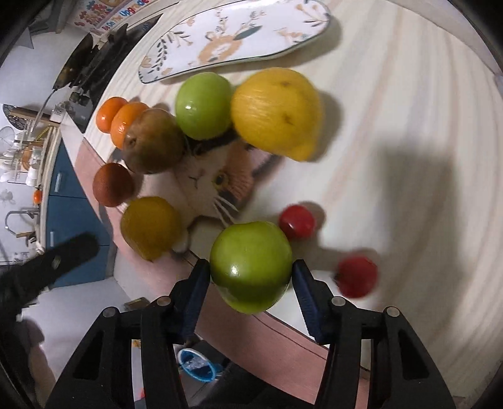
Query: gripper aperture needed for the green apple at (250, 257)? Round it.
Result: 5 cm
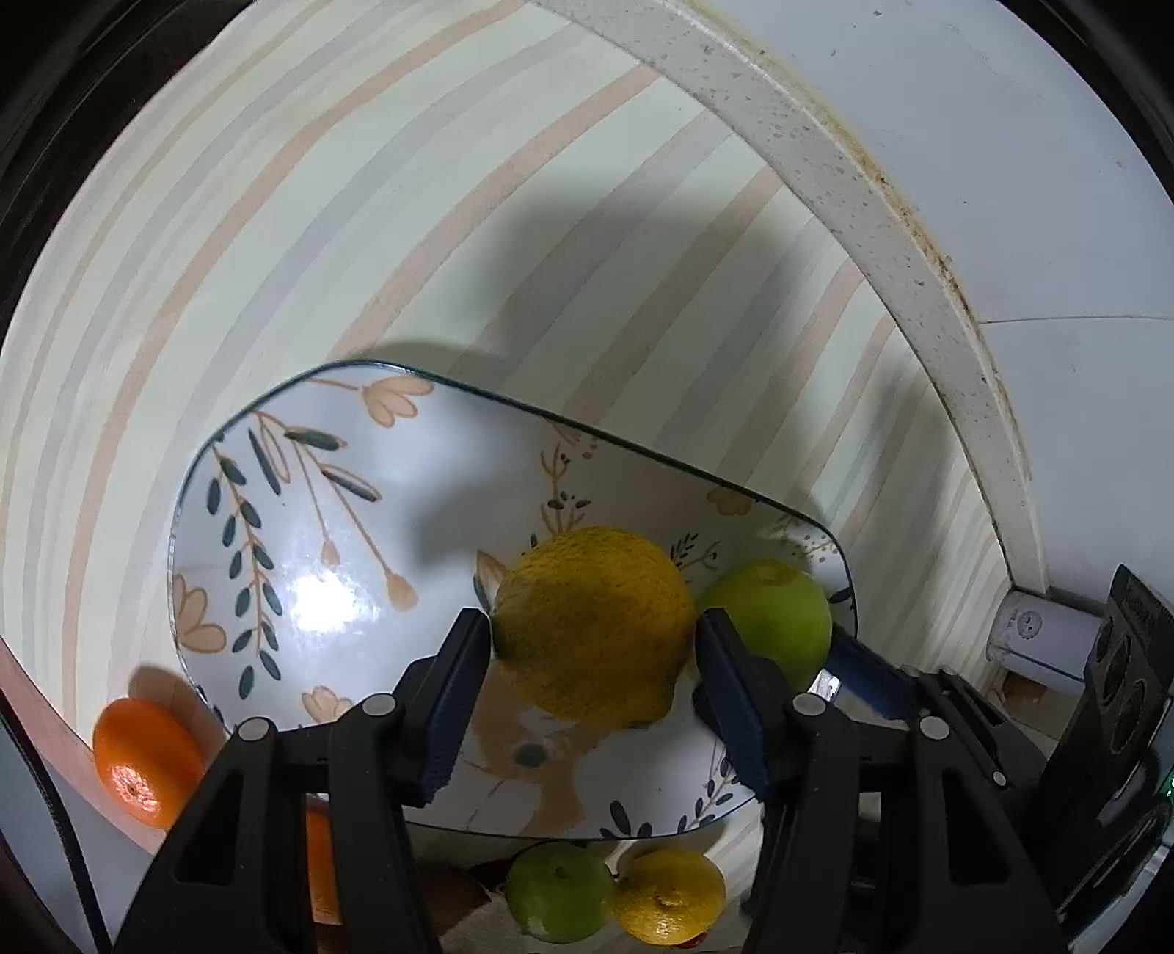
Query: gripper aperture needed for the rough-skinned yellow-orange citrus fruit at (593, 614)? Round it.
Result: 5 cm
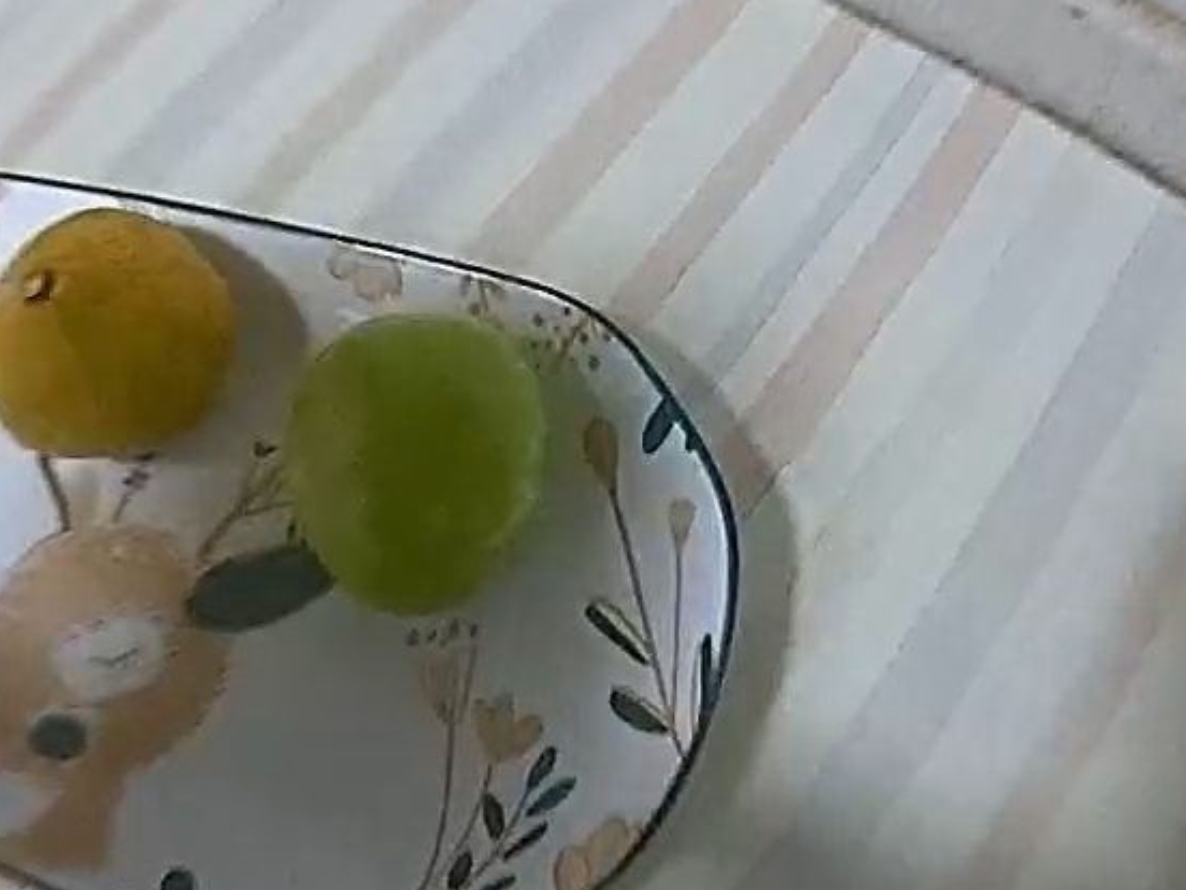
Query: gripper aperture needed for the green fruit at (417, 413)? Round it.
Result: 5 cm
